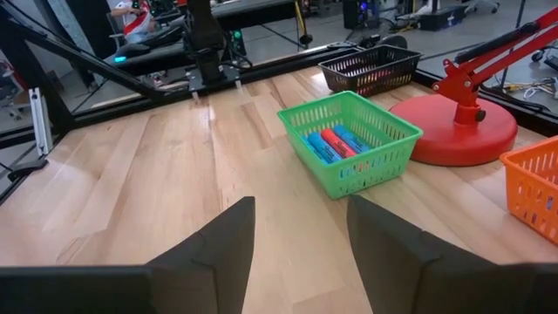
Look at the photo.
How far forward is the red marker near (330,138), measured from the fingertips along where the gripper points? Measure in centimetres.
26.7 centimetres
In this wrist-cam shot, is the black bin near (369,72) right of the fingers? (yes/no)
yes
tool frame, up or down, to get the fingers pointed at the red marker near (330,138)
down
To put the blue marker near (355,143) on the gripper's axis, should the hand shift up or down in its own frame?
down
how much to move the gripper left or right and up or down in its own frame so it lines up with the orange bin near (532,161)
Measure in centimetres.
right 21.0 centimetres, then down 3.1 centimetres
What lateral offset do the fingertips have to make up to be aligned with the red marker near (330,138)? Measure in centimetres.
right 6.0 centimetres
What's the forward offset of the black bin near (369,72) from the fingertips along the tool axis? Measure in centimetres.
40.5 centimetres
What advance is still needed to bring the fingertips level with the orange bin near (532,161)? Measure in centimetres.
13.0 centimetres
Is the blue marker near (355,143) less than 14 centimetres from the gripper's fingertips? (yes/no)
no
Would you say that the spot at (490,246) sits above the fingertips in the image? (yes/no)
no
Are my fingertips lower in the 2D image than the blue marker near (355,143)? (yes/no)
yes
